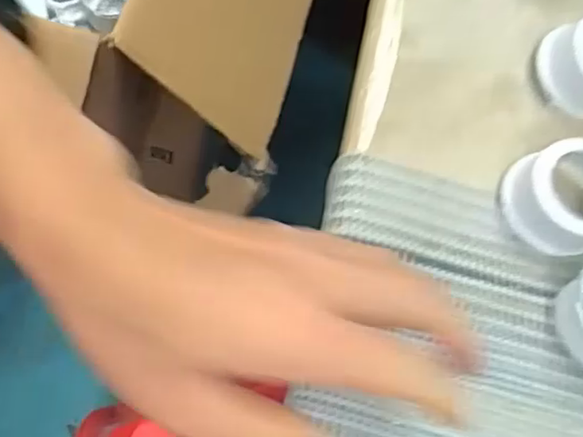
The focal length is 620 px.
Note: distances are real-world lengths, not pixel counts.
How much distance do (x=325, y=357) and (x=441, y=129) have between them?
18.9 cm

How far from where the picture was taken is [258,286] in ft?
0.595

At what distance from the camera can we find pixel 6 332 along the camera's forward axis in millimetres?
914

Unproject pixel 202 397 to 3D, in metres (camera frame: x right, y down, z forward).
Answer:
(-0.026, 0.053, 0.180)

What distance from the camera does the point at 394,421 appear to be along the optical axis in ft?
0.878

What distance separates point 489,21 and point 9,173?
0.295m

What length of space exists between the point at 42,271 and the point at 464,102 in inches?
9.83

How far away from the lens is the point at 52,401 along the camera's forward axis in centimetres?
89.7

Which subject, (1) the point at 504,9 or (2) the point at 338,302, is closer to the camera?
(2) the point at 338,302

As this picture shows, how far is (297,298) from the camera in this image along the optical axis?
0.184m

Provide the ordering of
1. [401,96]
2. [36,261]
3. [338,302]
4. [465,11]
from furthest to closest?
[465,11] > [401,96] > [338,302] > [36,261]

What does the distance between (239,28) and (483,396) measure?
2.737 ft

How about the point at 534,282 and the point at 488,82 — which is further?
the point at 488,82

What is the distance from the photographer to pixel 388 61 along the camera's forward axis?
0.332 metres

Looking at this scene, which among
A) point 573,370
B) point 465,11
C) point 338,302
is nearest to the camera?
point 338,302

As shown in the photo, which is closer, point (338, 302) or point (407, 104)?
point (338, 302)

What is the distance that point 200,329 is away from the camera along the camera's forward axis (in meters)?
0.174

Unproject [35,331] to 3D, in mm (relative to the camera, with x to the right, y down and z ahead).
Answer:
(-395, 175, 919)

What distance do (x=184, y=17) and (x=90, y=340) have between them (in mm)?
906

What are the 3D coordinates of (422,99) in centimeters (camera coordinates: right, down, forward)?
(6.9, -6.3, 33.4)

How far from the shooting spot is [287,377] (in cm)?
18.1

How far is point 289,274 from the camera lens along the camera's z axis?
7.37 inches
